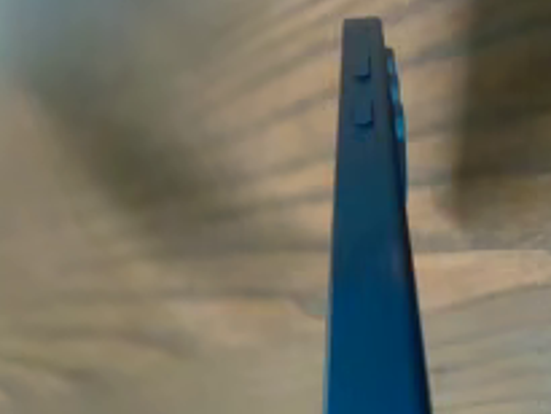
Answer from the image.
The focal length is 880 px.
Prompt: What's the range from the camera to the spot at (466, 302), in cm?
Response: I'd estimate 21.2 cm.

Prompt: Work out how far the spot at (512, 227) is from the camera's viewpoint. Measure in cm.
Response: That's 19.8 cm.

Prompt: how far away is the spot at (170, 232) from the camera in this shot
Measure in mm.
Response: Approximately 307 mm.

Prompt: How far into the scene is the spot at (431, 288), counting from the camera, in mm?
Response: The spot at (431, 288) sits about 220 mm away.

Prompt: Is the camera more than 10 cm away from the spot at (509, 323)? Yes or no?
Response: Yes

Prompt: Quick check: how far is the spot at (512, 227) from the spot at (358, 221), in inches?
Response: Looks like 4.1 in.

